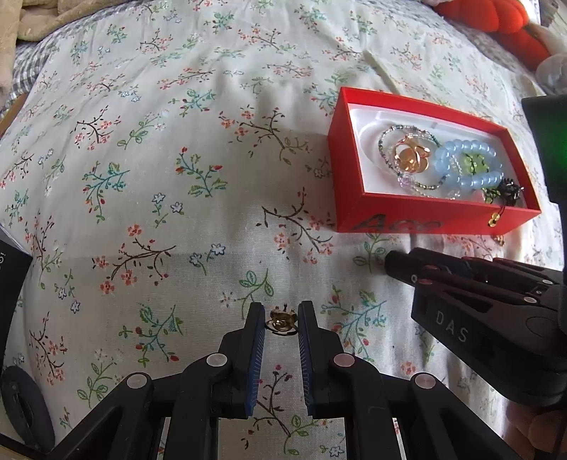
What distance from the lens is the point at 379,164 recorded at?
167 mm

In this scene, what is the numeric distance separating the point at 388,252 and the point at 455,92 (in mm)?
325

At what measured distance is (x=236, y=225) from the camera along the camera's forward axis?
17.1 cm

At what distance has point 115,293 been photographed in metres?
0.145

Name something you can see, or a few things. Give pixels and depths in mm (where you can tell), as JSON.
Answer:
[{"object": "red jewelry box", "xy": [400, 216], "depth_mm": 157}, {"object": "orange plush", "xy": [496, 21]}, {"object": "small gold ring", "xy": [282, 319]}]

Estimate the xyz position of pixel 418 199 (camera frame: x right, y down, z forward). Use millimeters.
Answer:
(77, -23, 135)

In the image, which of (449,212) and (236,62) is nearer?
(449,212)

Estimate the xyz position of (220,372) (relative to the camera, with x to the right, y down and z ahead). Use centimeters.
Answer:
(-2.0, 4.1, 7.0)

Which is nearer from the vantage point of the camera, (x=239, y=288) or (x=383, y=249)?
(x=239, y=288)

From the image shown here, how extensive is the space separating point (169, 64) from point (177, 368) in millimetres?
322

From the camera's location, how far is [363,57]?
0.291 meters

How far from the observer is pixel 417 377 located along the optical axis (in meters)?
0.063

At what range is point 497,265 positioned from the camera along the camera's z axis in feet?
0.411

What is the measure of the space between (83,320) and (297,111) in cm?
24.4

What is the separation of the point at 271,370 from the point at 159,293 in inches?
3.36

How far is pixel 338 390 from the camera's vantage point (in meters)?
0.065

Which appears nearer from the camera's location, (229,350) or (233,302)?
(229,350)

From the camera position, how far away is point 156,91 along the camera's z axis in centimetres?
21.3
